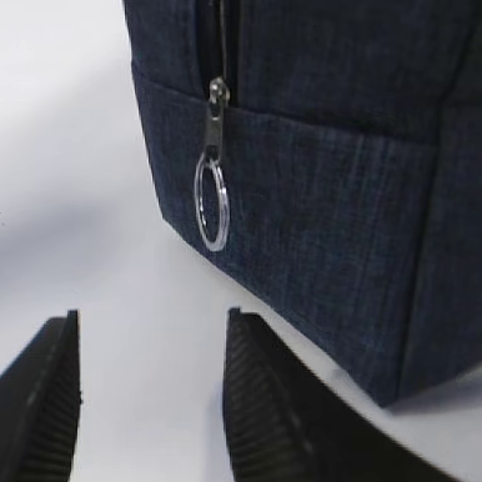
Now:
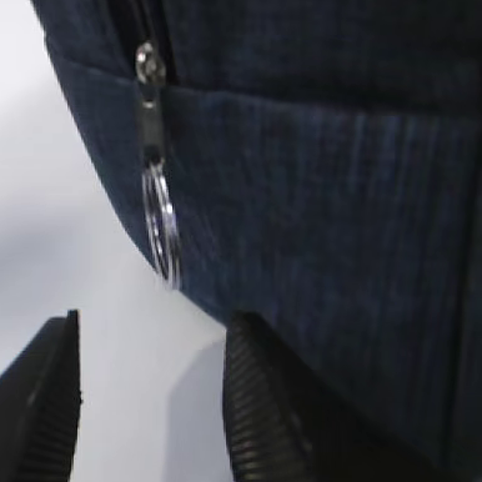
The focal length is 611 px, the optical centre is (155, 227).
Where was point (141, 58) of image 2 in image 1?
[214, 87]
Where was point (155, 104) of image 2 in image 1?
[219, 118]
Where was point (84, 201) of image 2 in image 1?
[120, 188]
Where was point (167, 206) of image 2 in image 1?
[223, 189]
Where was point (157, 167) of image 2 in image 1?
[215, 162]
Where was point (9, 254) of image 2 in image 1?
[59, 226]
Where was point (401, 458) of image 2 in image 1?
on the gripper
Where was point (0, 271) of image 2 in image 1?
[53, 239]
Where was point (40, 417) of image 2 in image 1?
on the gripper
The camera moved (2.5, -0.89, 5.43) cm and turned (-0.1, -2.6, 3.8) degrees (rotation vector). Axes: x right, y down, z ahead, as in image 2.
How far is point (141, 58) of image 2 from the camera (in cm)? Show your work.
Match in image 1: (214, 87)
Lens distortion: small
Without the rotation = (214, 87) rotated by (0.1, 2.6, -3.8) degrees = (233, 81)
Shift in x = 233 - 141 = 92 px
Pixels from centre = 233 - 155 = 78 px
Depth = (focal length * move right - pixels from centre * move ahead) / shift = (611 * 2.5 - 78 * 5.43) / 92 = (1527.5 - 423.54) / 92 = 1103.96 / 92 = 12.0 cm
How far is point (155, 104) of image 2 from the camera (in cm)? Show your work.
Match in image 1: (219, 118)
Lens distortion: small
Without the rotation = (219, 118) rotated by (0.1, 2.6, -3.8) degrees = (240, 111)
Shift in x = 240 - 155 = 85 px
Pixels from centre = 240 - 155 = 85 px
Depth = (focal length * move right - pixels from centre * move ahead) / shift = (611 * 2.5 - 85 * 5.43) / 85 = (1527.5 - 461.55) / 85 = 1065.95 / 85 = 12.5 cm
